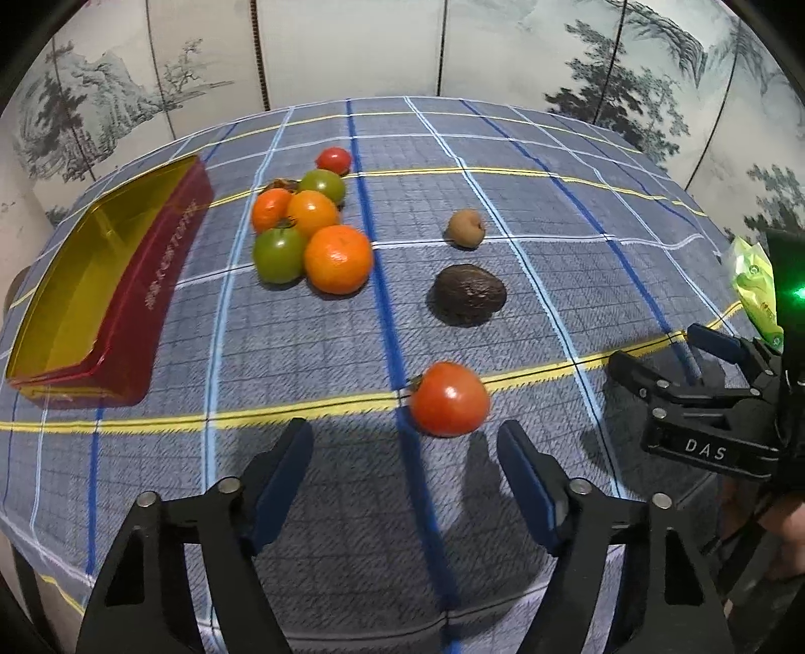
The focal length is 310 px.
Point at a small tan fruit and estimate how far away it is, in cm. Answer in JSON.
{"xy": [465, 228], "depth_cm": 19.1}
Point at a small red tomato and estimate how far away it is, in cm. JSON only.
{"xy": [448, 403], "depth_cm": 12.0}
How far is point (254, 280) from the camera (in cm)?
18.6
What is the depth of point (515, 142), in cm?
33.6
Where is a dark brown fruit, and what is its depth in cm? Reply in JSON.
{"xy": [468, 292], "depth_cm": 15.3}
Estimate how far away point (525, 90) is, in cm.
62.5
